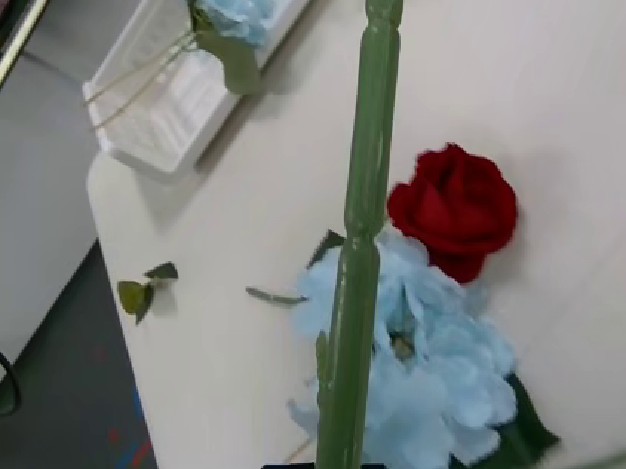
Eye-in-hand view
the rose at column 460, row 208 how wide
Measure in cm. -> Approx. 8.0 cm.
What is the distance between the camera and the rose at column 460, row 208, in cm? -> Approx. 39.5 cm.
